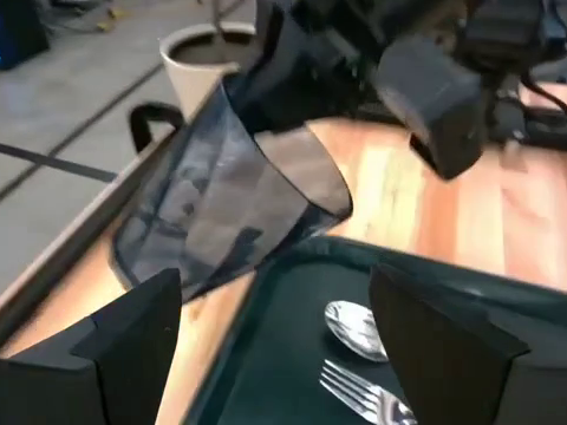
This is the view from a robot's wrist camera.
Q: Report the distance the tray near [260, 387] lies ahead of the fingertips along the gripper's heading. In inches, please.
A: 5.5in.
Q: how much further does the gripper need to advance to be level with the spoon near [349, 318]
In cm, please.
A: 17.0cm.
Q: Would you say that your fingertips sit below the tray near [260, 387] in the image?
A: No.
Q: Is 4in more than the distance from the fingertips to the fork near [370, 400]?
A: No.
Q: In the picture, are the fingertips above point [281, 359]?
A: Yes.
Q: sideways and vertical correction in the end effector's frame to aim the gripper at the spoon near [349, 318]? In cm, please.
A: 8.0cm to the right, then 13.0cm down.
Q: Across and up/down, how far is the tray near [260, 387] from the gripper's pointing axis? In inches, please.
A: 0.3in to the right, then 6.8in down.
